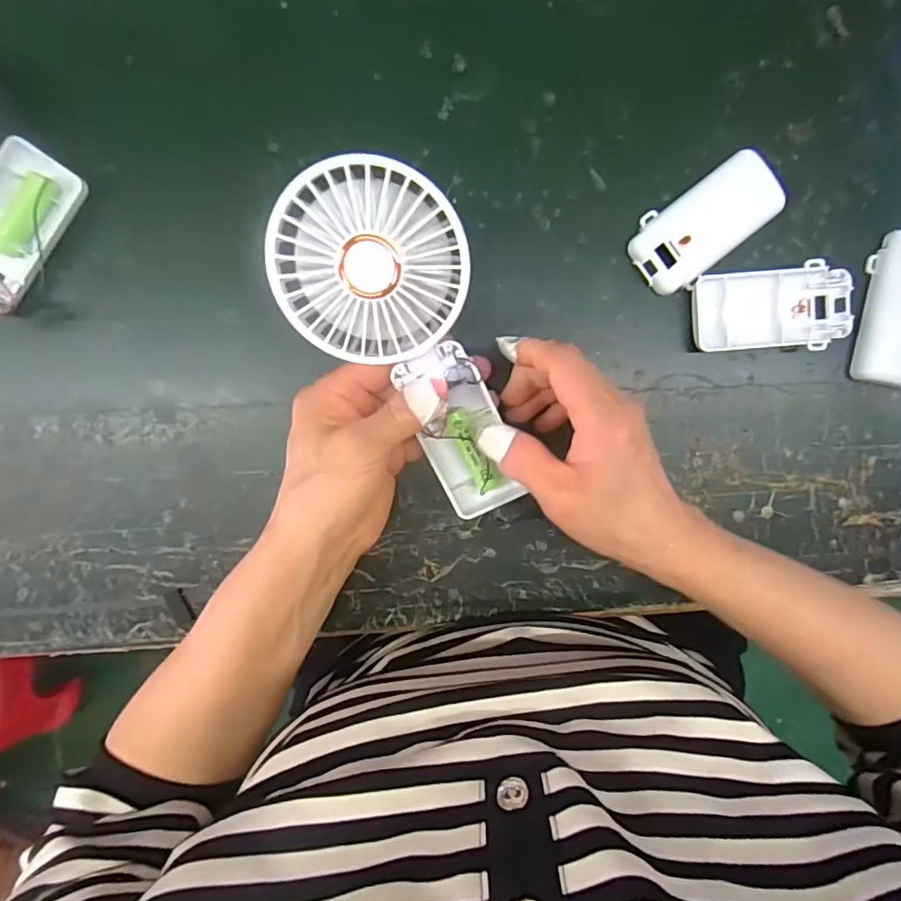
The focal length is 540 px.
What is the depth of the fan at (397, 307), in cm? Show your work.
Opposite edges: (319, 161), (492, 510)
Actual size ≈ 19.4 cm
Apparent size = √((492 - 319)² + (510 - 161)²) = 390 px
Distance = focal length × actual size / apparent size = 540 × 19.4 / 390 = 26.9 cm
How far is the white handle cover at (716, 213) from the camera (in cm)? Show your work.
Opposite edges: (639, 271), (773, 171)
Actual size ≈ 10.0 cm
Apparent size = √((773 - 639)² + (271 - 171)²) = 167 px
Distance = focal length × actual size / apparent size = 540 × 10.0 / 167 = 32.3 cm
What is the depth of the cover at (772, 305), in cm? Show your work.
Opposite edges: (691, 308), (852, 303)
Actual size ≈ 9.8 cm
Apparent size = √((852 - 691)² + (308 - 303)²) = 161 px
Distance = focal length × actual size / apparent size = 540 × 9.8 / 161 = 32.9 cm
